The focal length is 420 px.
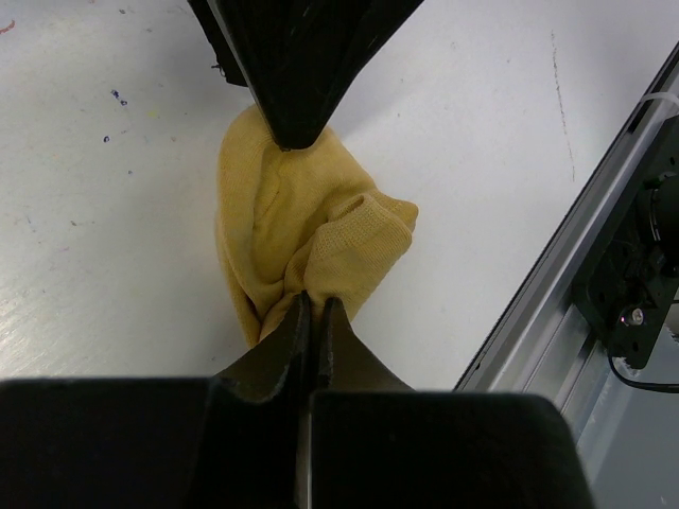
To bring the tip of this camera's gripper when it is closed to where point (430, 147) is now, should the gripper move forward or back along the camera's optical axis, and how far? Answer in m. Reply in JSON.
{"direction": "forward", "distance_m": 0.058}

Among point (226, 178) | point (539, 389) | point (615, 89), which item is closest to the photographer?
point (226, 178)

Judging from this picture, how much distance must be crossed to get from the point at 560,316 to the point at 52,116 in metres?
0.252

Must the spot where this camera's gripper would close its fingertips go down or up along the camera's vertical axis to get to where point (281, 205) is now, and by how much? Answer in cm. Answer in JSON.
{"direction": "up", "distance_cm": 3.6}

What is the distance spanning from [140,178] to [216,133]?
3.4 centimetres

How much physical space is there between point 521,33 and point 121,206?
0.252 meters

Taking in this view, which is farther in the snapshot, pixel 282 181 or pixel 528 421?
pixel 282 181

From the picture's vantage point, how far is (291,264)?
0.148 meters

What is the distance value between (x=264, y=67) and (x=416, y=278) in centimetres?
11.8

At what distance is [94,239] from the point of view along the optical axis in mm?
135

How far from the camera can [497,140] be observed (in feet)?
0.756

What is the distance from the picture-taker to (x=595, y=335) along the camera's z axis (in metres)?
0.242

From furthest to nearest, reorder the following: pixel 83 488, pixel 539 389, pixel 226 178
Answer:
pixel 539 389, pixel 226 178, pixel 83 488

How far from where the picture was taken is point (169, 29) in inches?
6.12

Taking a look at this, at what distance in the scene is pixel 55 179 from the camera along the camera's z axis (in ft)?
0.433

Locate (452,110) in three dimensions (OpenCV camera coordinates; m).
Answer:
(0.060, -0.077, 0.218)

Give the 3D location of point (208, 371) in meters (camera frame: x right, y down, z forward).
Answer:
(-0.045, 0.040, 0.145)

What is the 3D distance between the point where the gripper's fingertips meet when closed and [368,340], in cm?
3.7

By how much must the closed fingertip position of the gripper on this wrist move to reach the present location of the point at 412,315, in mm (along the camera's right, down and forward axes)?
(39, 9, 38)

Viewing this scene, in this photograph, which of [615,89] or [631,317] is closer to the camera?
[631,317]

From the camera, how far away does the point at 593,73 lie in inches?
11.31

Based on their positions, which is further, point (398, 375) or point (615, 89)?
point (615, 89)

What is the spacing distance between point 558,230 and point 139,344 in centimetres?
22.9

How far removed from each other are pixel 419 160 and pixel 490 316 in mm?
86

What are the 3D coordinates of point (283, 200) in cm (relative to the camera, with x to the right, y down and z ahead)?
(-1.9, -2.0, 14.6)

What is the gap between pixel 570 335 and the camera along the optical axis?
0.762 ft

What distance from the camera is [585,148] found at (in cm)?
26.9
